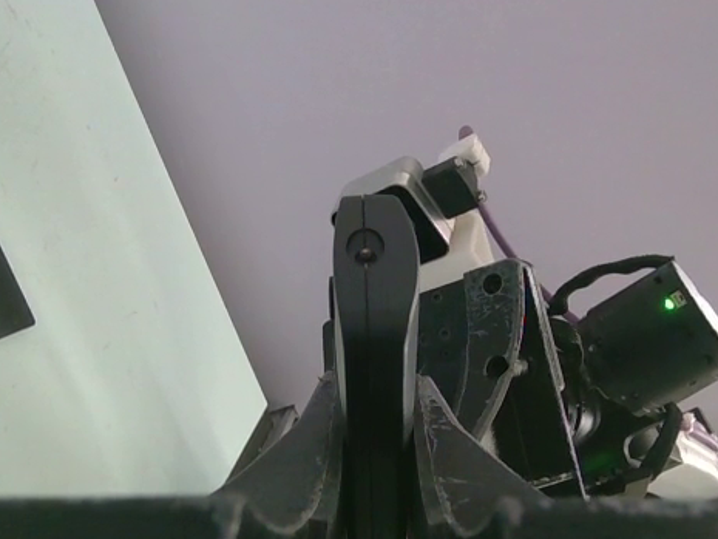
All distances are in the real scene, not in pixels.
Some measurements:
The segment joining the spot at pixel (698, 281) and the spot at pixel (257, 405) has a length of 575 mm.
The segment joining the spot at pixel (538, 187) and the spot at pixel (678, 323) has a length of 506 mm.
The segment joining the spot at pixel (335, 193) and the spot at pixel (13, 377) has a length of 470 mm.
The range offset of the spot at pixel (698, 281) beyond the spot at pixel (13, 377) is 401 mm.
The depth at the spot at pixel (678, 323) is 255 mm.
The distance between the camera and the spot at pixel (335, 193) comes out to 758 mm.
